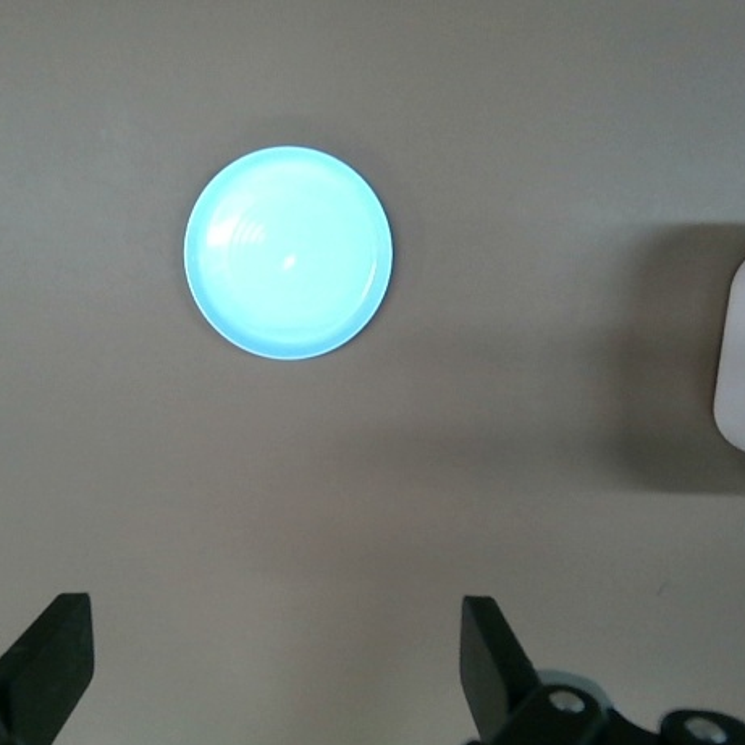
Q1. Do you know how wide the blue plate is? Answer in m. Return JSON.
A1. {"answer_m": 0.188}

Q2. what is distance of the blue plate to the camera
Answer in m. Return JSON.
A2. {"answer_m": 0.569}

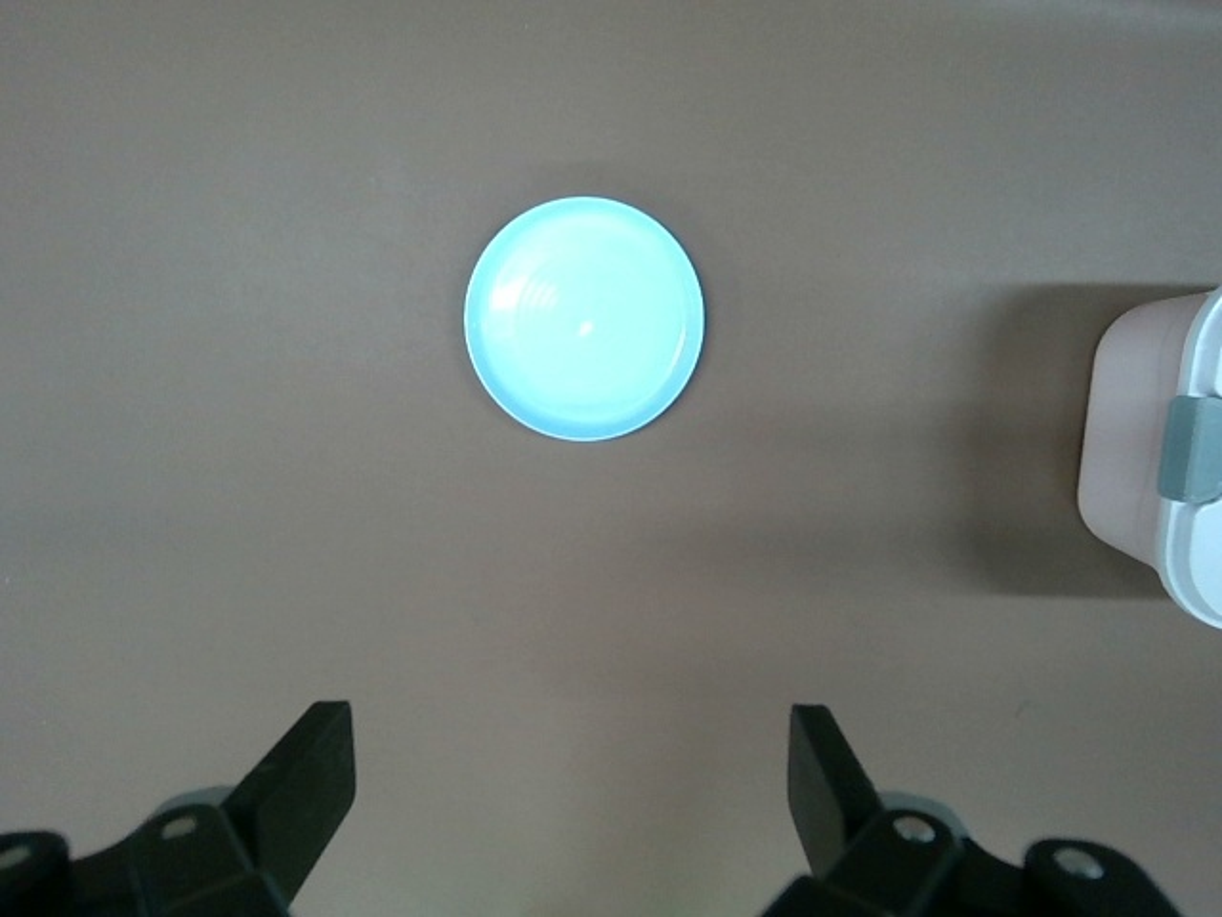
Q3. what is distance of the box to the camera
Answer in m. Return JSON.
A3. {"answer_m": 0.462}

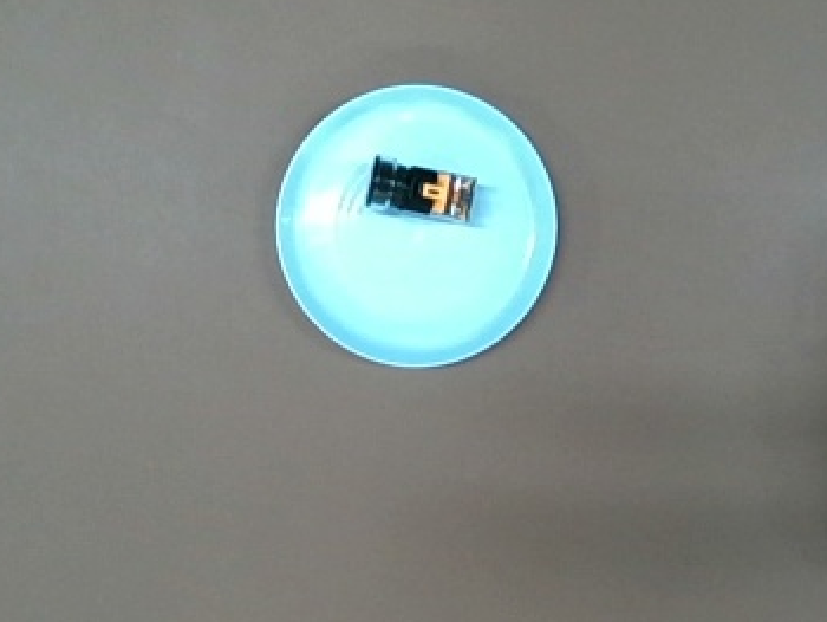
Q4. what is distance of the blue plate to the camera
Answer in m. Return JSON.
A4. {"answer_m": 0.622}

